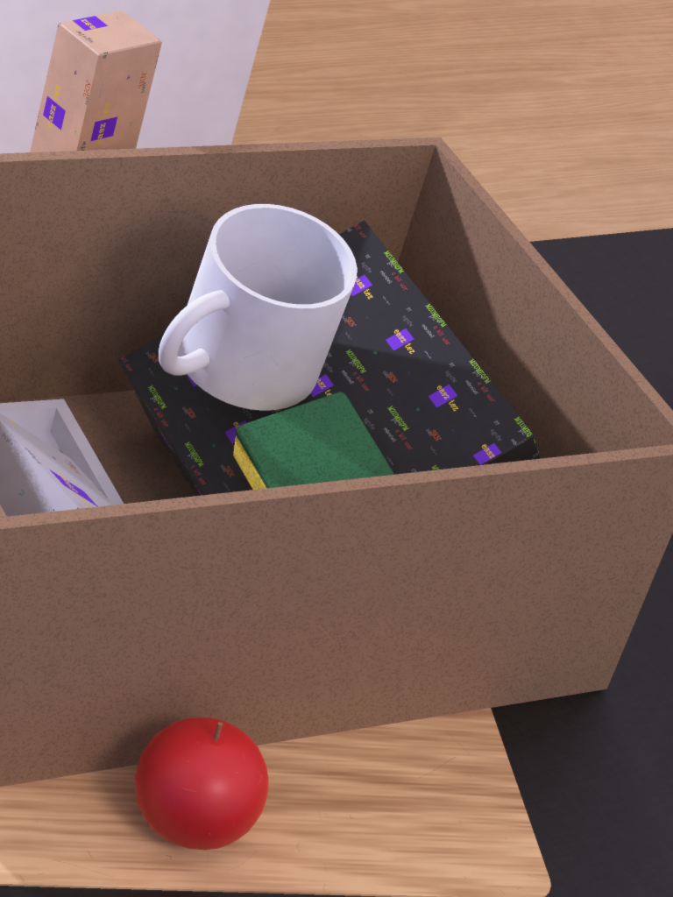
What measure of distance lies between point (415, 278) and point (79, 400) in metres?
0.21

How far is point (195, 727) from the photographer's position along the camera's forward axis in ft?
4.35

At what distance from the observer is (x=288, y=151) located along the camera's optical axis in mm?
1567

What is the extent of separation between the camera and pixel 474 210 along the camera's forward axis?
1.58 meters

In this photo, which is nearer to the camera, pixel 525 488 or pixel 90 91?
pixel 525 488

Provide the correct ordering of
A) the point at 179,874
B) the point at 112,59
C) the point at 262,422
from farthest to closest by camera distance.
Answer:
the point at 112,59 > the point at 262,422 > the point at 179,874

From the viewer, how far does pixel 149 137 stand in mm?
3406

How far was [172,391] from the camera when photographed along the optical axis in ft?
5.01

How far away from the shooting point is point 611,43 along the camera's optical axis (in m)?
4.37

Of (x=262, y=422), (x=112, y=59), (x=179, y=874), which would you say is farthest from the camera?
(x=112, y=59)

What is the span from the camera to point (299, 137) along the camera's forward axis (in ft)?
12.71

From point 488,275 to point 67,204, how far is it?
0.810 ft

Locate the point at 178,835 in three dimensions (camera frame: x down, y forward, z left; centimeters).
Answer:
(18.6, 131.8, 7.6)

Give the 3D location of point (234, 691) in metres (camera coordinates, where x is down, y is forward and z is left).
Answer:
(0.122, 1.380, 0.051)

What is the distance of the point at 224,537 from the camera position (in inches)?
51.29

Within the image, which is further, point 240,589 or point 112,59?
point 112,59

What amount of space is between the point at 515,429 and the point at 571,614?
0.11 m

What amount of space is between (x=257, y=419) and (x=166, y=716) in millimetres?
203

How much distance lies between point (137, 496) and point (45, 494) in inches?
8.18

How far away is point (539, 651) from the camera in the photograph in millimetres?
1475

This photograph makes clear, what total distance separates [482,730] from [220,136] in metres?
2.08

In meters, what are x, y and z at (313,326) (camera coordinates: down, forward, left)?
(-0.064, 1.437, 0.012)

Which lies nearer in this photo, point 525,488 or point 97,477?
point 525,488
